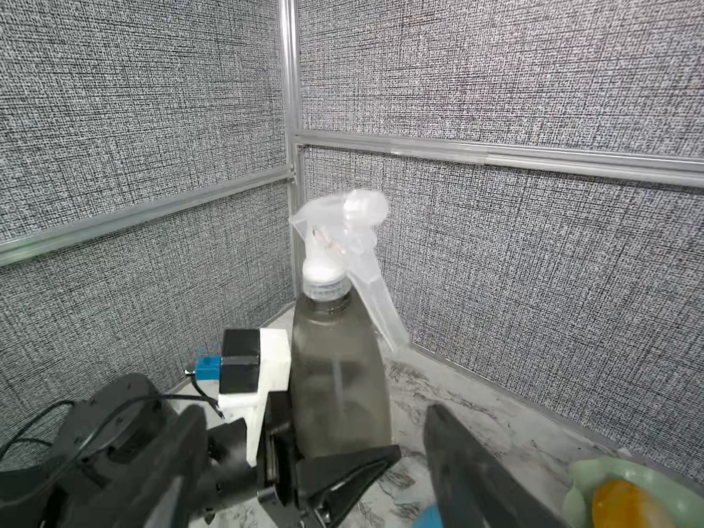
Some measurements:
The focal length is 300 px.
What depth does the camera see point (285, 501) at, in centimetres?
Roughly 20.1 centimetres
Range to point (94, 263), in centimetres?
Roughly 48.4 centimetres
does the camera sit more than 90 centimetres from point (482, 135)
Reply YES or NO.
NO
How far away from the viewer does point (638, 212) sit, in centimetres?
Roughly 48.9 centimetres
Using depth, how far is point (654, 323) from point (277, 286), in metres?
Roughly 0.809 metres
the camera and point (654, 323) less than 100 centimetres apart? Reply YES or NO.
YES
